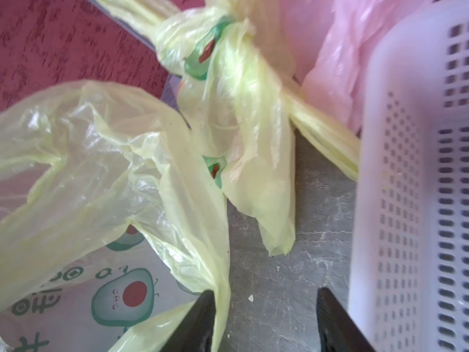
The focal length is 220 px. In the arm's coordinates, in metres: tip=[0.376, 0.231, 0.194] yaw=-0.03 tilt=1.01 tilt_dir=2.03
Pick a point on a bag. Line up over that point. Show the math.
Bag: pixel (220, 45)
Where the gripper would land: (363, 286)
Error right in the image ≈ -0.029 m
Error up in the image ≈ 0.154 m
Image right, in the arm's axes = (cos(yaw), sin(yaw)) = (cos(-0.03), sin(-0.03)) = (1.000, -0.030)
Image up, in the arm's axes = (-sin(yaw), cos(yaw)) = (0.030, 1.000)
Move = error right · image right + error up · image up = -0.029 · (1.000, -0.030) + 0.154 · (0.030, 1.000) = (-0.024, 0.155) m
Goal = tip + move = (0.376, 0.231) + (-0.024, 0.155) = (0.352, 0.386) m
Length of the move = √((-0.024)² + 0.155²) = 0.157 m
Lined up before the move (within 0.02 m)? 0.157 ≥ 0.02, so no
